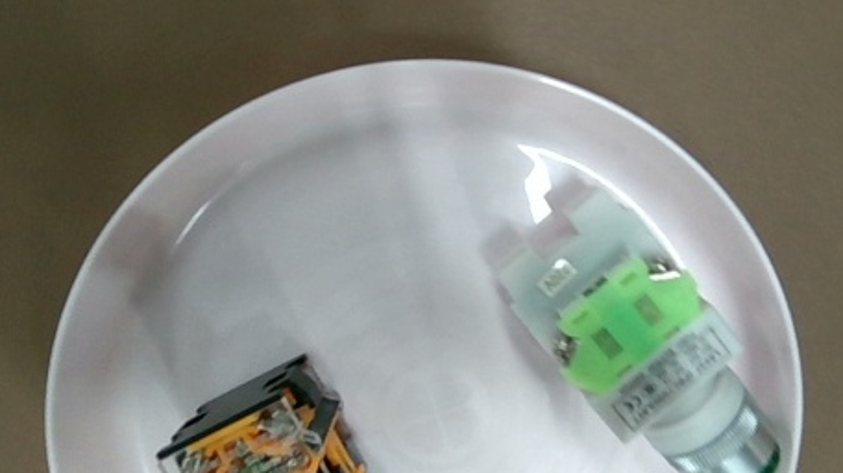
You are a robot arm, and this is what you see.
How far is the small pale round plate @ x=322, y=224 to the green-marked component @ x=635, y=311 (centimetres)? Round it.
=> 8
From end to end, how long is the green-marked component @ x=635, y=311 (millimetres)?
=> 34
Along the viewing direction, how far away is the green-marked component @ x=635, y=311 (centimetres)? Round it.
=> 16
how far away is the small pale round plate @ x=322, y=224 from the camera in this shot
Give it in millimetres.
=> 179
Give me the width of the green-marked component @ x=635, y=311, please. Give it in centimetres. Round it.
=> 2
